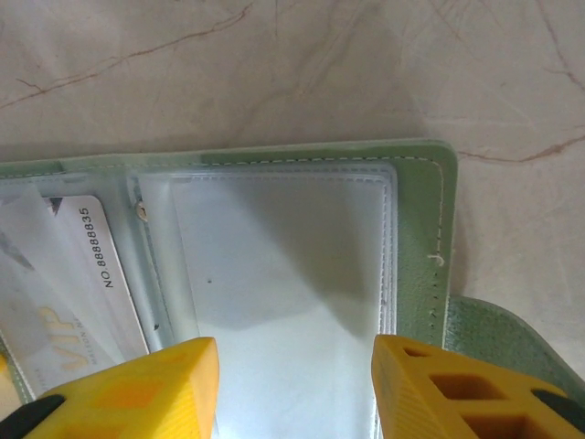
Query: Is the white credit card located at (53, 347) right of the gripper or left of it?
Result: Left, I think.
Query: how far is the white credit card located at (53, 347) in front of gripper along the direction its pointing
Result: Roughly 21 millimetres ahead of the tips.
